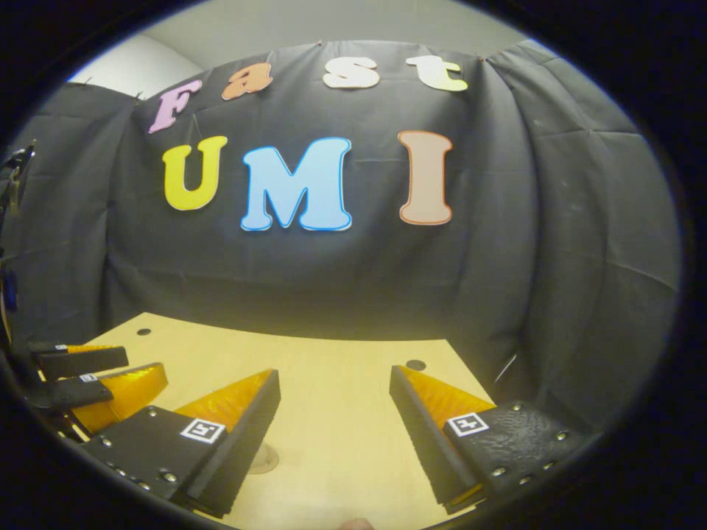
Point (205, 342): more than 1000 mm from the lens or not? no
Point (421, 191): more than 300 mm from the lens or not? yes
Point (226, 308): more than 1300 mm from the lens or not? no
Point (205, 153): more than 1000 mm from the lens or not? no
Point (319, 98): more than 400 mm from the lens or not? yes
